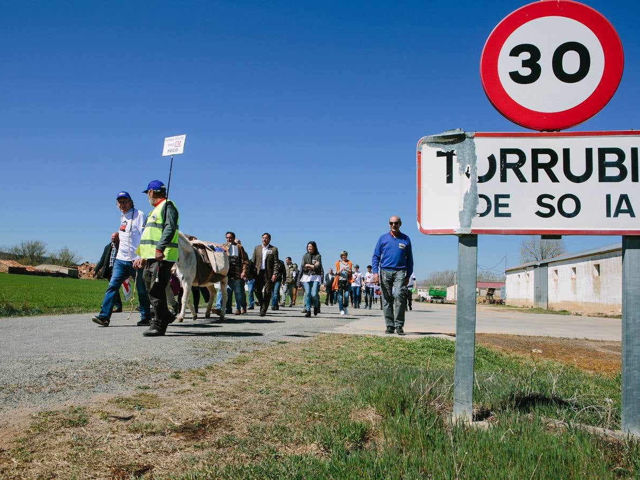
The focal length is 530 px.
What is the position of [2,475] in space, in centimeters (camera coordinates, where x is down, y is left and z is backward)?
(104, 140, -231)

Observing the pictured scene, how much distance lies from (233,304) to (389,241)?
1049cm

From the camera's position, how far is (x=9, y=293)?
2205 cm

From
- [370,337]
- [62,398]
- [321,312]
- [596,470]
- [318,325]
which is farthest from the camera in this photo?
[321,312]

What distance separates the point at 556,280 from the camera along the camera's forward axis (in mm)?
42249

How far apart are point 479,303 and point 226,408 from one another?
64.5 m

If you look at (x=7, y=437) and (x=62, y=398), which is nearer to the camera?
(x=7, y=437)

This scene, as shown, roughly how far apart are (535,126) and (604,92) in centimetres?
43

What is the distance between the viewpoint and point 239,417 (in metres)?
3.32

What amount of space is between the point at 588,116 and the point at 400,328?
706 centimetres

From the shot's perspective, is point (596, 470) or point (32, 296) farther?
point (32, 296)

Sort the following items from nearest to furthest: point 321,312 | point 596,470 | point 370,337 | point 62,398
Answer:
point 596,470 < point 62,398 < point 370,337 < point 321,312

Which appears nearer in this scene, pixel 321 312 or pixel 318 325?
pixel 318 325

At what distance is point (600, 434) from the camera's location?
268 centimetres

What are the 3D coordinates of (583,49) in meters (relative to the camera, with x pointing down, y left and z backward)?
(-1.15, -1.58, -3.18)

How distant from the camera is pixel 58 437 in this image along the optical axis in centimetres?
282

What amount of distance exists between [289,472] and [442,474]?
2.12ft

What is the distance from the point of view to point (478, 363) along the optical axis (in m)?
6.03

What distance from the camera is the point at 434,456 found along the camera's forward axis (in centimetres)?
237

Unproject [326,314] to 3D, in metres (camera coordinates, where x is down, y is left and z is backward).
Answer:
(2.35, -0.20, -16.44)

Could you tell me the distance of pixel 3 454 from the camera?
2.55m

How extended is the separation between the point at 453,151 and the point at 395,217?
7.17 meters

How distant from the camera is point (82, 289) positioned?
3330 centimetres
